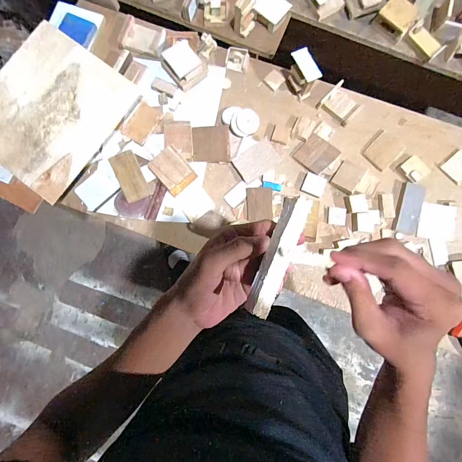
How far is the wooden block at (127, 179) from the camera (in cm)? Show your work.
Edge pixels: (119, 153), (142, 199)
True span ≈ 12.0 cm
Apparent span = sqrt((142 - 119)^2 + (199 - 153)^2) = 51 px
Focal length ≈ 290 px
Depth = focal length * true span / apparent span = 290 * 12.0 / 51 = 68.2 cm
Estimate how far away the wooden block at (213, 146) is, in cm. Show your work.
Edge pixels: (192, 144), (230, 144)
True span ≈ 9.3 cm
Apparent span = 230 - 192 = 38 px
Depth = focal length * true span / apparent span = 290 * 9.3 / 38 = 71.0 cm
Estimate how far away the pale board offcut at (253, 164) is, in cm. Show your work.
Edge pixels: (238, 174), (275, 149)
True span ≈ 10.7 cm
Apparent span = sqrt((275 - 238)^2 + (174 - 149)^2) = 45 px
Depth = focal length * true span / apparent span = 290 * 10.7 / 45 = 69.0 cm
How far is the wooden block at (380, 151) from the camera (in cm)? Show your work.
Edge pixels: (396, 136), (370, 163)
True span ≈ 9.1 cm
Apparent span = sqrt((396 - 370)^2 + (163 - 136)^2) = 37 px
Depth = focal length * true span / apparent span = 290 * 9.1 / 37 = 71.3 cm
